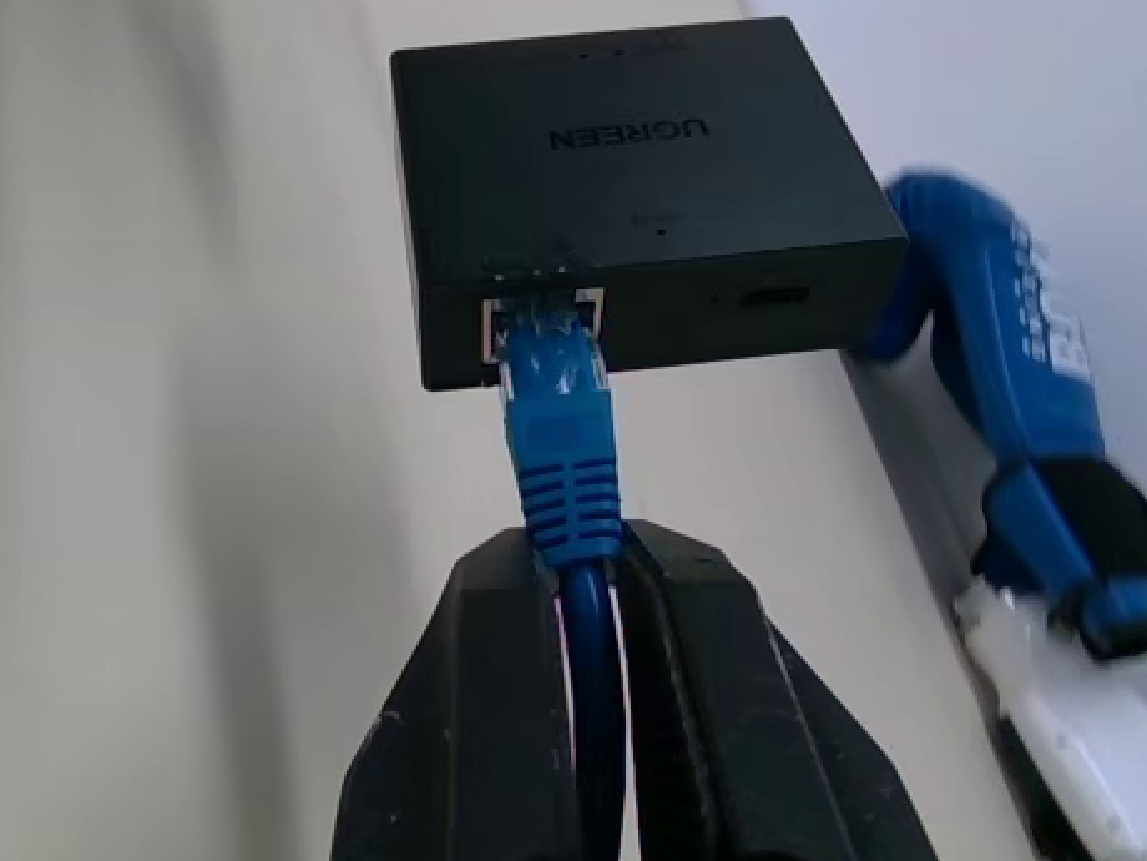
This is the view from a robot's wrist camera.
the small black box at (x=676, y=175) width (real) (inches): 2.1
